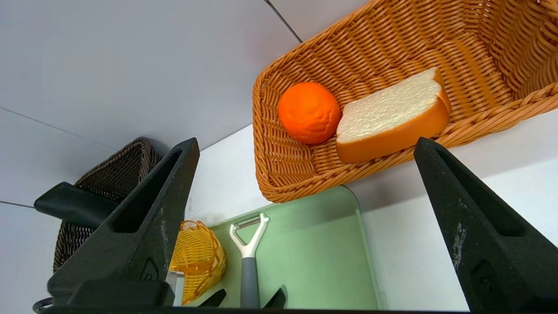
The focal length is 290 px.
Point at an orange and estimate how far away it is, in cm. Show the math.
Position in the image: (308, 110)
Edges: (292, 86), (327, 139)
Size in the image = √((327 - 292)² + (139 - 86)²) = 64 px
Actual size ≈ 7.7 cm
Distance from the camera = focal length × actual size / size in the image = 290 × 7.7 / 64 = 34.9 cm
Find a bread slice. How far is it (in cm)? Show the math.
Position in the image: (402, 114)
Edges: (336, 143), (447, 95)
Size in the image = √((447 - 336)² + (143 - 95)²) = 121 px
Actual size ≈ 9.9 cm
Distance from the camera = focal length × actual size / size in the image = 290 × 9.9 / 121 = 23.7 cm
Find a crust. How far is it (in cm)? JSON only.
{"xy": [398, 138], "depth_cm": 22.8}
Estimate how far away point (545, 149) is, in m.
0.263
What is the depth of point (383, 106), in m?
0.280
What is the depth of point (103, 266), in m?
0.068
